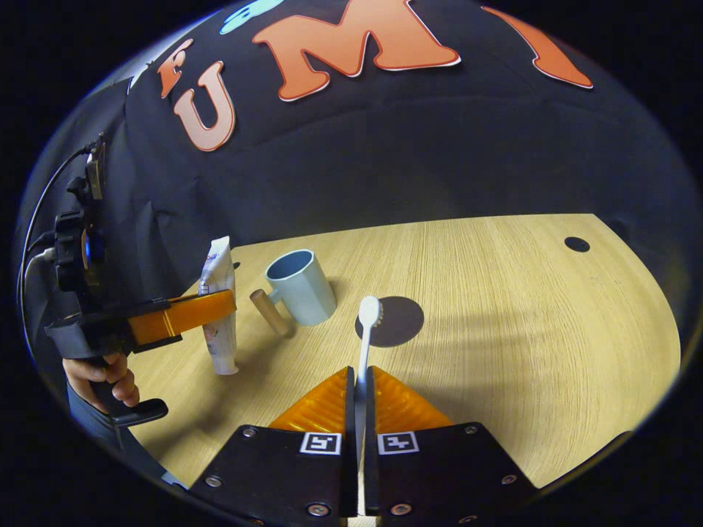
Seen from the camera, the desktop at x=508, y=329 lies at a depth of twenty-two centimetres.
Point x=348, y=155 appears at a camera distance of forty-four centimetres.
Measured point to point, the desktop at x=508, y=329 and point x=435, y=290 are twelve centimetres apart.
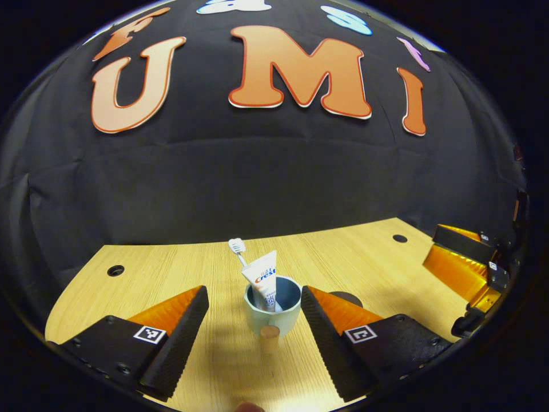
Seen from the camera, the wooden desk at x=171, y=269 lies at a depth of forty centimetres.
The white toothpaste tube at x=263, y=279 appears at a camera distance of nineteen centimetres.
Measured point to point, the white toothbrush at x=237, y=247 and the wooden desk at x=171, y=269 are thirty centimetres apart.
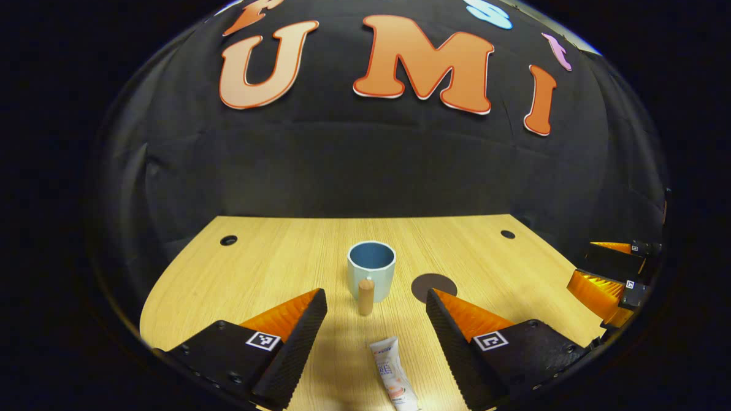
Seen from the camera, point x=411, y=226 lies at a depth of fifty-six centimetres.
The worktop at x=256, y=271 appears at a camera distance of thirty-five centimetres.
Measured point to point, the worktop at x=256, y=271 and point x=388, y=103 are fifty-eight centimetres apart.
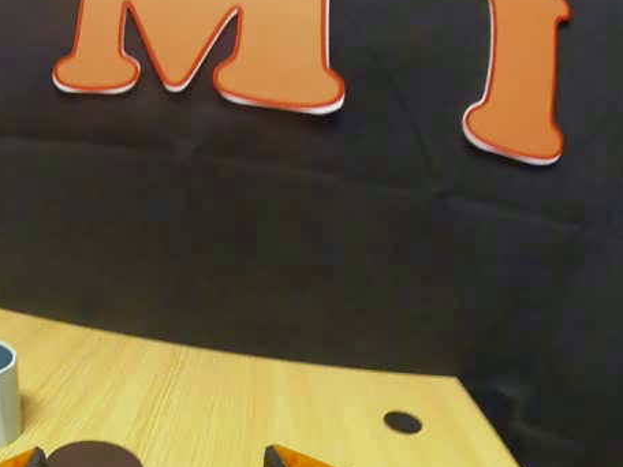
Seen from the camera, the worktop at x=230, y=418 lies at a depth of forty-four centimetres.
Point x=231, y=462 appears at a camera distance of thirty-six centimetres.
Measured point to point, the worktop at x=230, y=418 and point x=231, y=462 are eight centimetres apart.
